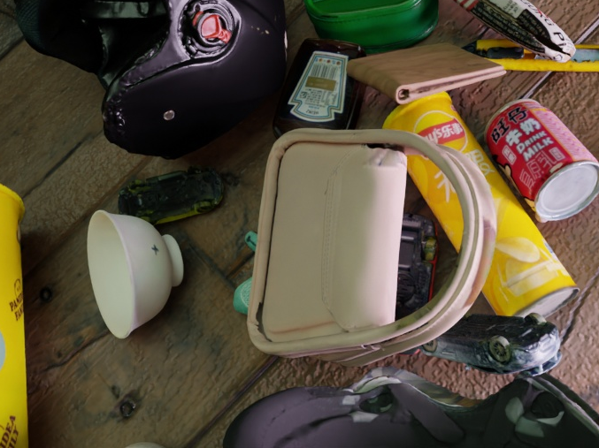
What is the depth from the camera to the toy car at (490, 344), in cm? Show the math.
Edge pixels: (422, 345), (560, 345)
Real size parallel to the image plane: about 10.6 cm
Apparent size = 560 - 422 = 138 px
Focal length: about 810 px
Depth = focal length * real size / apparent size = 810 * 10.6 / 138 = 62.2 cm
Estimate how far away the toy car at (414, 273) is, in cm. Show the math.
Edge pixels: (421, 215), (412, 313)
Real size parallel to the image plane: about 8.6 cm
Apparent size = sqrt((421 - 412)^2 + (313 - 215)^2) = 98 px
Depth = focal length * real size / apparent size = 810 * 8.6 / 98 = 71.1 cm
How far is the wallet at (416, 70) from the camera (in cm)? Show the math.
Edge pixels: (347, 65), (505, 73)
Real size parallel to the image plane: about 14.6 cm
Apparent size = sqrt((505 - 347)^2 + (73 - 65)^2) = 158 px
Depth = focal length * real size / apparent size = 810 * 14.6 / 158 = 74.8 cm
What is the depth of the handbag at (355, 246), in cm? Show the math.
Edge pixels: (255, 246), (494, 246)
Real size parallel to the image plane: about 18.7 cm
Apparent size = 494 - 255 = 239 px
Depth = focal length * real size / apparent size = 810 * 18.7 / 239 = 63.4 cm
